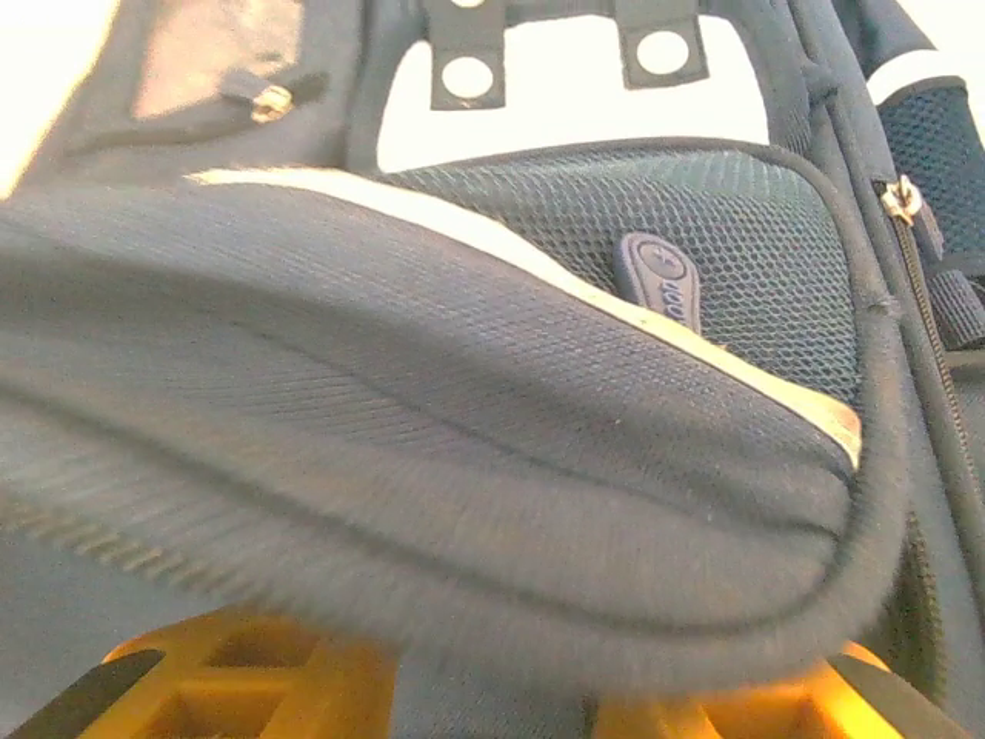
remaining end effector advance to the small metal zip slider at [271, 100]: 15.9 cm
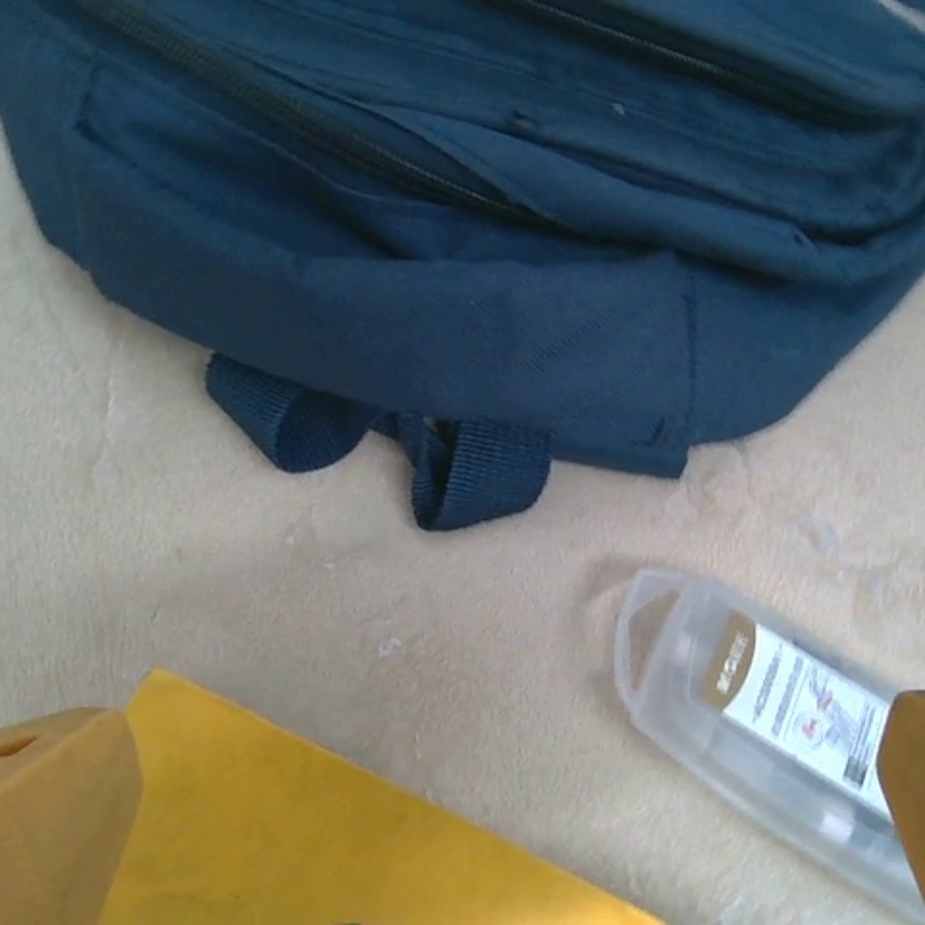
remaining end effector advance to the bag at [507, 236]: 10.9 cm
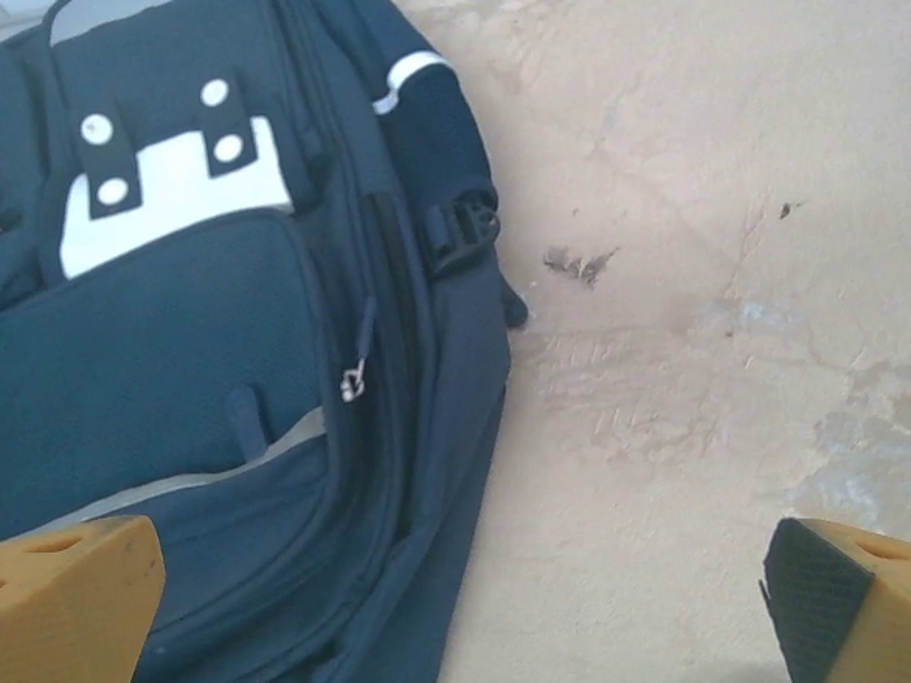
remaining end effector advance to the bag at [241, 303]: 14.4 cm
